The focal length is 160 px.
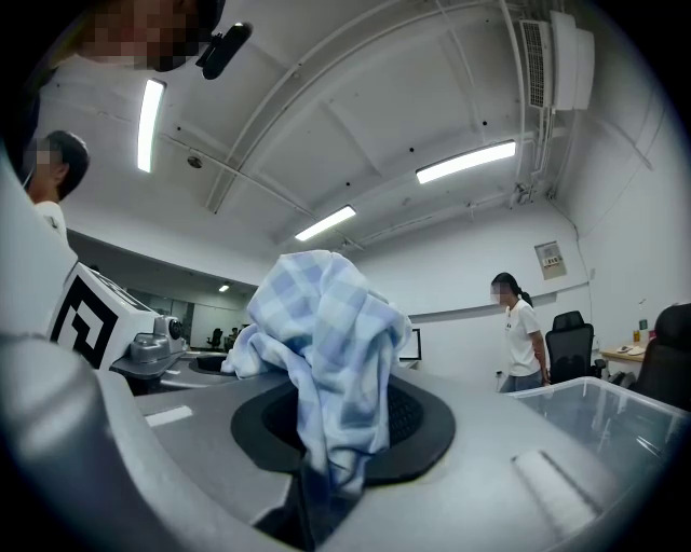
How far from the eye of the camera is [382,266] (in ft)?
10.602

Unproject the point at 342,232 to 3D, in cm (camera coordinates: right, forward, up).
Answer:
(-3.0, 342.5, 103.0)

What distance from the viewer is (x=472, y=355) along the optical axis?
6.543 feet

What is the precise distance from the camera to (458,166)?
131.8 cm

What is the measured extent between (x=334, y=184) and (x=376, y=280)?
1.953m

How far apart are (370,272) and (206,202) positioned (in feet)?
11.683

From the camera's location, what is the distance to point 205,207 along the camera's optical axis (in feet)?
8.191

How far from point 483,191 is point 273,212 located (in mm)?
3693

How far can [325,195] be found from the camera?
2.607 meters

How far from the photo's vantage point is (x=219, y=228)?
2725 mm

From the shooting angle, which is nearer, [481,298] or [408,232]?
[481,298]

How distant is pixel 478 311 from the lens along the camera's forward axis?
81.69 inches

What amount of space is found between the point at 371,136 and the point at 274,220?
2431 mm

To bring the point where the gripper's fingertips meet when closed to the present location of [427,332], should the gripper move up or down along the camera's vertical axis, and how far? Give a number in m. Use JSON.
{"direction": "down", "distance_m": 0.838}

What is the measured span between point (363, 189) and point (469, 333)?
9.038 feet

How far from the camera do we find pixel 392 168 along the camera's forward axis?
198.8 cm

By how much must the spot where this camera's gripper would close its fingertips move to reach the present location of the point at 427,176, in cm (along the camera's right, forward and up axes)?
(92.0, 140.0, 120.1)

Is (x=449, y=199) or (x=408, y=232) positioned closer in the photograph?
(x=449, y=199)

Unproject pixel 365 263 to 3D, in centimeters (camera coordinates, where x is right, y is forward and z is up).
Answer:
(46.3, 350.8, 35.9)

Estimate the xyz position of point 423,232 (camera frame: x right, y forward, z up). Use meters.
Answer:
(1.495, 2.820, 0.899)

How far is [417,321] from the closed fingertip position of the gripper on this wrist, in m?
2.938

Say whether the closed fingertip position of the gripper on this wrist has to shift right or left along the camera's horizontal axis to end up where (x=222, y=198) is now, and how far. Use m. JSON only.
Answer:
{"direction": "left", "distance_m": 2.151}

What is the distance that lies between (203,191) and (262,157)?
1.529 metres

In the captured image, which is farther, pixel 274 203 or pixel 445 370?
pixel 274 203

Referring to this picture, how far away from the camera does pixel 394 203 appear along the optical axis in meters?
2.579
